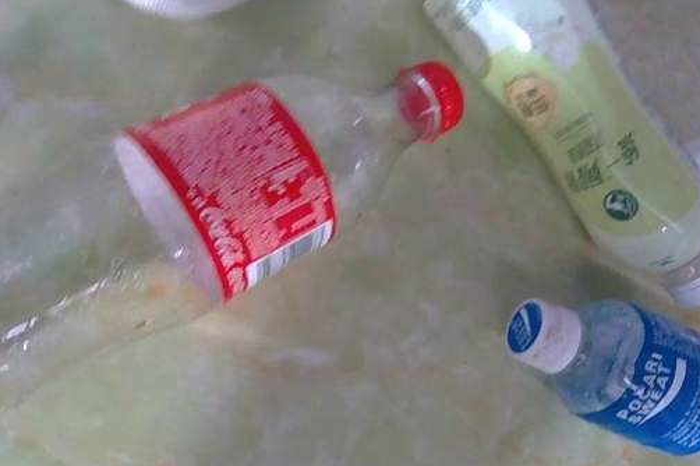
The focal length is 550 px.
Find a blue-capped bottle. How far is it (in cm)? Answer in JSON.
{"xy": [632, 370], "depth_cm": 24.4}
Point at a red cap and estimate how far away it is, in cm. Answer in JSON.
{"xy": [437, 80], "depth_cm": 22.5}
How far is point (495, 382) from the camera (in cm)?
27.5
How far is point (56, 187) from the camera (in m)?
0.192
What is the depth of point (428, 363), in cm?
25.8
